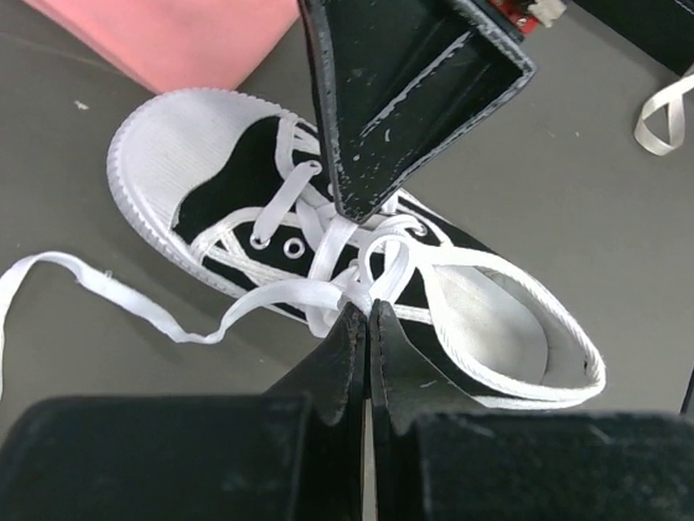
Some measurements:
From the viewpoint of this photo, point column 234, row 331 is 25 centimeters away.
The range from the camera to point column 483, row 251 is 22 centimeters.
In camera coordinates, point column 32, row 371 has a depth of 22 centimeters.
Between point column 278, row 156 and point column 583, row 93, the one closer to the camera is point column 278, row 156.
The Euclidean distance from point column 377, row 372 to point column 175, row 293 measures 18 centimeters.
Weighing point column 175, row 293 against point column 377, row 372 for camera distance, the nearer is point column 377, row 372.
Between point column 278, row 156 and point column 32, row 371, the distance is 15 centimeters.
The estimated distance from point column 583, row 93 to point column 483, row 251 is 20 centimeters.
